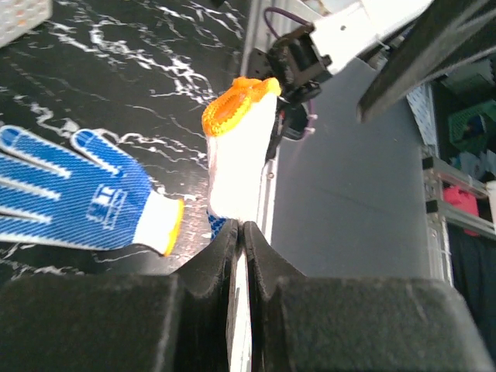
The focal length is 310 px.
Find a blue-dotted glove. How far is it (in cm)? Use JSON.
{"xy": [67, 199], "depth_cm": 33.4}
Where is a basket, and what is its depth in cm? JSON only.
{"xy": [474, 145], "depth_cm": 250.6}
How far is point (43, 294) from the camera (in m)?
0.033
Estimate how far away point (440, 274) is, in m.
0.657
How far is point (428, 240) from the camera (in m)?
0.667
